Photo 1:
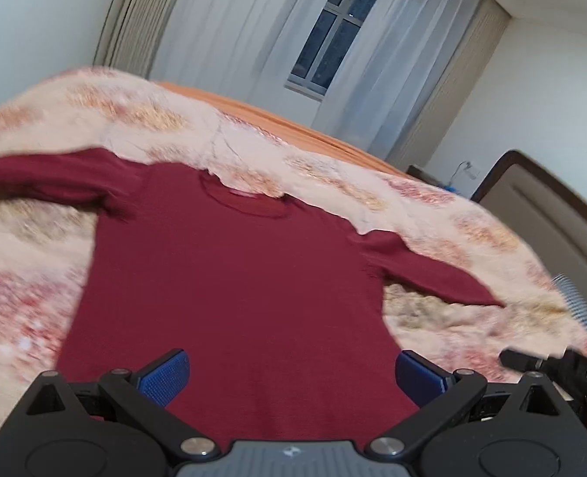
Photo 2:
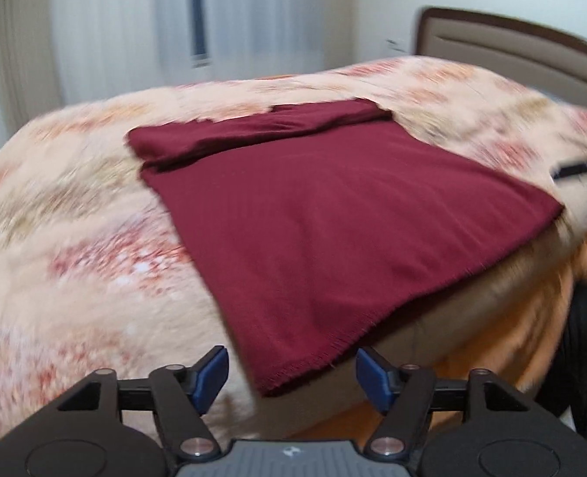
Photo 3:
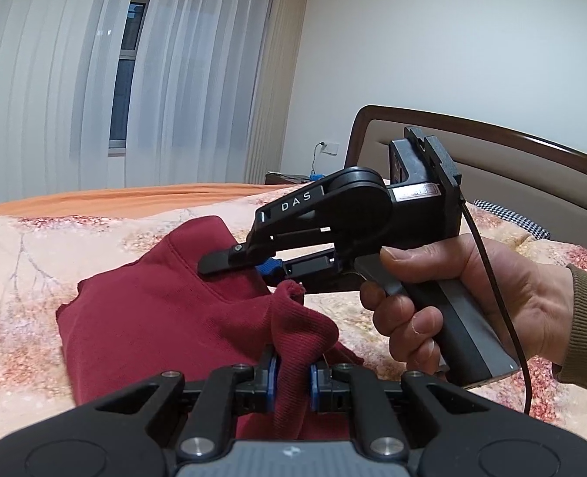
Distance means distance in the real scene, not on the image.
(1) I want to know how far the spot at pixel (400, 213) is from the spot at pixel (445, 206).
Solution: 0.03 metres
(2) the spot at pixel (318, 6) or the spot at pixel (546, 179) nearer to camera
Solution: the spot at pixel (546, 179)
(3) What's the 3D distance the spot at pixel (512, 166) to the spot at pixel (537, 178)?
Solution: 0.14 metres
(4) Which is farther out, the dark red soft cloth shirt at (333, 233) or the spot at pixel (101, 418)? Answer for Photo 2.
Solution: the dark red soft cloth shirt at (333, 233)
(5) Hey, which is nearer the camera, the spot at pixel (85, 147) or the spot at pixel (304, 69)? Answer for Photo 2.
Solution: the spot at pixel (85, 147)
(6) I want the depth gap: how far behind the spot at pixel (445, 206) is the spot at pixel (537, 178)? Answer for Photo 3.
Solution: 0.92 metres
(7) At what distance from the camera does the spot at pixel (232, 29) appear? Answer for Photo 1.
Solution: 2.18 metres
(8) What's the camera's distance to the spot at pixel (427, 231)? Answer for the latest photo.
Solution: 0.19 metres
